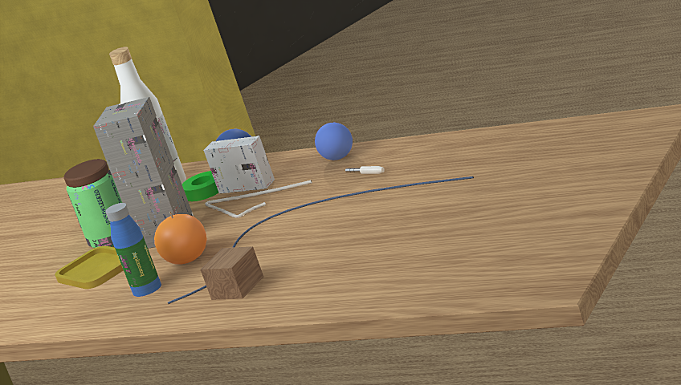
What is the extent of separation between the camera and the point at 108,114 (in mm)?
2825

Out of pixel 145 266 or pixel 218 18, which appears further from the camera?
pixel 218 18

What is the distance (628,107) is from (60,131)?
61.95 inches

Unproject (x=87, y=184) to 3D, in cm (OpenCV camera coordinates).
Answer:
(-37.1, -1.1, 288.0)

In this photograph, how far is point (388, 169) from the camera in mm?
2863

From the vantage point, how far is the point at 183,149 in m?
5.33

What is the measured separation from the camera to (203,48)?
522.7 cm

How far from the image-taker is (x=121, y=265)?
2709mm

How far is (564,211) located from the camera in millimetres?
2544

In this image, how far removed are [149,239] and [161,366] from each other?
5.645ft

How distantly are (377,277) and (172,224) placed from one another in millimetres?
357

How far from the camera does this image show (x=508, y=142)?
9.241 feet

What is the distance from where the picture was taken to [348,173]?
2.90m

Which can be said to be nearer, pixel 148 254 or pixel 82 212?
pixel 148 254

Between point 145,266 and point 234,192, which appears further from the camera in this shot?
point 234,192

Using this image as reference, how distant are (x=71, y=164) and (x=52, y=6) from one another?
0.48m

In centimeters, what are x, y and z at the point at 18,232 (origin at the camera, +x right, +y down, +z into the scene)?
(-50.7, 6.3, 309.9)
